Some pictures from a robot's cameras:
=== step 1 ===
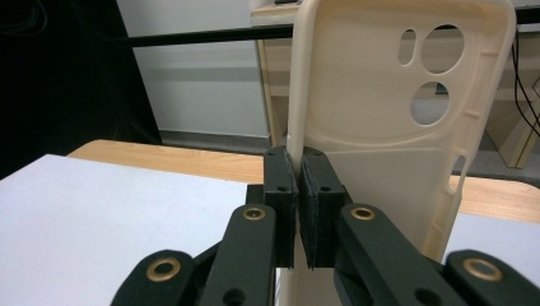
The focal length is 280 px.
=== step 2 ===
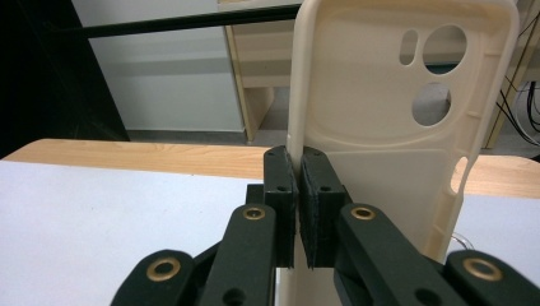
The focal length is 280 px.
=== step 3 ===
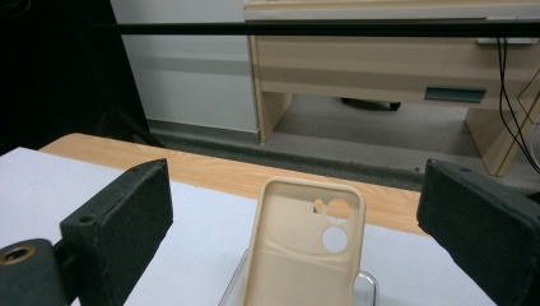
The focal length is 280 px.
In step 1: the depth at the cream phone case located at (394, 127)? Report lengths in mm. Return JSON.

{"answer_mm": 122}

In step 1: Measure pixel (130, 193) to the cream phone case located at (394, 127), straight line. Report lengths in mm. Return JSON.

{"answer_mm": 388}

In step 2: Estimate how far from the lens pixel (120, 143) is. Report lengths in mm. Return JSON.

{"answer_mm": 480}

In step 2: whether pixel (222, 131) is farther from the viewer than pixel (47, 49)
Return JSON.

{"answer": true}

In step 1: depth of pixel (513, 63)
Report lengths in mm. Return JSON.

{"answer_mm": 986}

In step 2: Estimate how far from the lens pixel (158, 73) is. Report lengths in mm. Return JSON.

{"answer_mm": 1441}

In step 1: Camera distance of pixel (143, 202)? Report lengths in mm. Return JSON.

{"answer_mm": 383}

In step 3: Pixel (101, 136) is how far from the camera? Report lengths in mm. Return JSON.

{"answer_mm": 1478}

